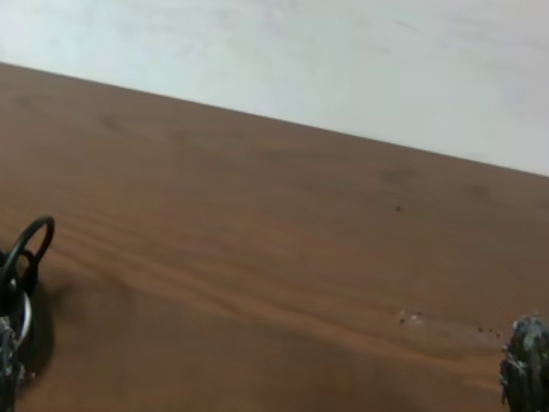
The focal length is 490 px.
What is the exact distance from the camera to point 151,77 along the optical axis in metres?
0.632

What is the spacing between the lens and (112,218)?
0.400 m

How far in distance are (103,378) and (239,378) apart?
0.254 feet

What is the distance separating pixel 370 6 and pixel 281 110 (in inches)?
6.31

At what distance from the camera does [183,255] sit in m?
0.374

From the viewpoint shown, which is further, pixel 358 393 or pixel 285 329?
pixel 285 329

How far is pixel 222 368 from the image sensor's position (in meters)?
0.292

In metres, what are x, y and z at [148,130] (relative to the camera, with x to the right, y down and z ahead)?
(-0.142, -0.085, 0.542)

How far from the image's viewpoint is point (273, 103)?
2.015ft

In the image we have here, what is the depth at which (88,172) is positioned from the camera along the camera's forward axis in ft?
1.484

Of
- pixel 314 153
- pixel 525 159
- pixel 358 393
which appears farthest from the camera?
pixel 525 159

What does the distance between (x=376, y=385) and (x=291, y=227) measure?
0.161 m

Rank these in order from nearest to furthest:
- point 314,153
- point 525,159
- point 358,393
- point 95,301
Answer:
point 358,393
point 95,301
point 314,153
point 525,159

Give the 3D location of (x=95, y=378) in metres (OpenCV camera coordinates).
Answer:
(-0.101, 0.097, 0.273)

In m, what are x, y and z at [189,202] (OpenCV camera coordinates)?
(-0.076, -0.003, 0.435)

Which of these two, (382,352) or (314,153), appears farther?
(314,153)

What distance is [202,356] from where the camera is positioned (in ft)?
0.977

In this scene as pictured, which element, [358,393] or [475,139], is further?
[475,139]

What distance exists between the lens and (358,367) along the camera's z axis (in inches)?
12.20

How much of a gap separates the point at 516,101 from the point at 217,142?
33.8 centimetres

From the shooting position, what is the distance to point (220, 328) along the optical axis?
318mm

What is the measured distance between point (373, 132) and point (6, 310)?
1.506ft

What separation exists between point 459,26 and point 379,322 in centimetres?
35.5
